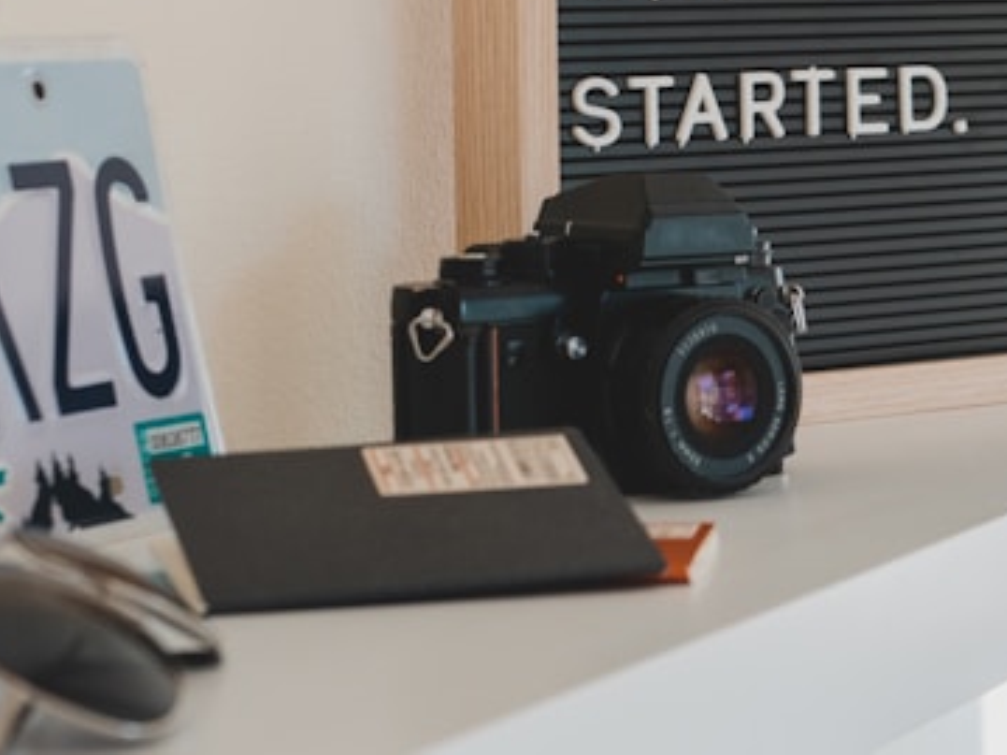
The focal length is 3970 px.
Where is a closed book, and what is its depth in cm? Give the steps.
Location: (402, 520)
Opposite edges: (178, 526), (638, 520)
Size in the image = sqrt((638 - 178)^2 + (526 - 520)^2) = 460 px
True size: about 13.2 cm
Distance = focal length * true size / size in the image = 3970 * 13.2 / 460 = 113.9 cm
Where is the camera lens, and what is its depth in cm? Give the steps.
Location: (705, 397)
Opposite edges: (663, 489), (750, 304)
Size in the image = sqrt((750 - 663)^2 + (489 - 304)^2) = 204 px
True size: about 6.6 cm
Distance = focal length * true size / size in the image = 3970 * 6.6 / 204 = 128.4 cm
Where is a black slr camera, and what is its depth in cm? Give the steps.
Location: (615, 338)
Opposite edges: (391, 326), (795, 343)
Size in the image = sqrt((795 - 391)^2 + (343 - 326)^2) = 404 px
True size: about 13.2 cm
Distance = focal length * true size / size in the image = 3970 * 13.2 / 404 = 129.7 cm
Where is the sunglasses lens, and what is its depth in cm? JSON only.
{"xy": [63, 646], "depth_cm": 95.0}
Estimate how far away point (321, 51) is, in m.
1.394
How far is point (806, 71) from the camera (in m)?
1.466
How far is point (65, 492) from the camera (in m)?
1.189
